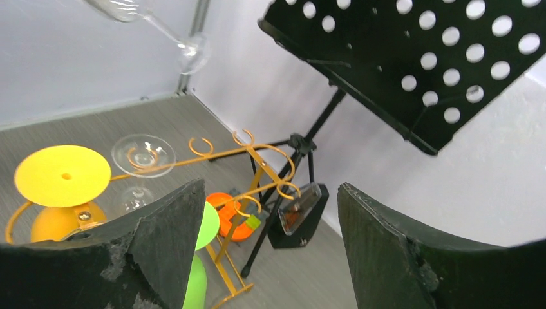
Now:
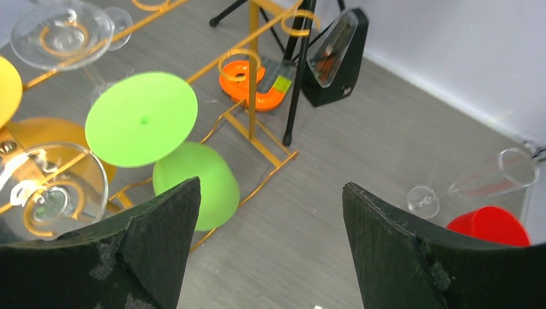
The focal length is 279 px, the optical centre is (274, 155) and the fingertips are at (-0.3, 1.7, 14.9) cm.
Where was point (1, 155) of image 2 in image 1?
[80, 220]
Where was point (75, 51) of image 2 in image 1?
[145, 166]
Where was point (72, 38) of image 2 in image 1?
[146, 158]
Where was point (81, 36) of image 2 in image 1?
[152, 158]
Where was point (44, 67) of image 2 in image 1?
[124, 170]
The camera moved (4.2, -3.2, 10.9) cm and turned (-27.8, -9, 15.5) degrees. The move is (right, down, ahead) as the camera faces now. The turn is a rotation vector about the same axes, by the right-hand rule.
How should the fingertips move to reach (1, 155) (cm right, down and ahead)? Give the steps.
In image 1: (80, 220)
Lens distortion: small
With the camera's turn undone = (80, 220) rotated by (27.8, 9, -15.5) degrees = (147, 123)
Parallax in x = 147 - 1 = 146 px
Pixels from centre = 147 - 274 = -127 px
Depth = (focal length × move right - pixels from centre × move ahead) / parallax = (279 × 4.2 - (-127) × 10.9) / 146 = (1171.8 - (-1384.3)) / 146 = 2556.1 / 146 = 17.5 cm
Right of the camera ≈ -17.3 cm
Down from the camera ≈ 0.0 cm
Offset = (right, down, depth) - fingertips = (-17.3, 0.0, 17.5) - (-0.3, 1.7, 14.9) = (-17.0, -1.7, 2.6) cm
Between the fingers? no
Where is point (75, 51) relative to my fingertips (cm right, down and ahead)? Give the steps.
In image 1: (145, 166)
Lens distortion: small
With the camera's turn undone = (145, 166) rotated by (27.8, 9, -15.5) degrees = (177, 58)
Parallax in x = 177 - 75 = 102 px
Pixels from centre = 177 - 274 = -97 px
Depth = (focal length × move right - pixels from centre × move ahead) / parallax = (279 × 4.2 - (-97) × 10.9) / 102 = (1171.8 - (-1057.3)) / 102 = 2229.1 / 102 = 21.9 cm
Right of the camera ≈ -15.9 cm
Down from the camera ≈ -8.2 cm
Offset = (right, down, depth) - fingertips = (-15.9, -8.2, 21.9) - (-0.3, 1.7, 14.9) = (-15.6, -9.9, 7.0) cm
Between the fingers? no
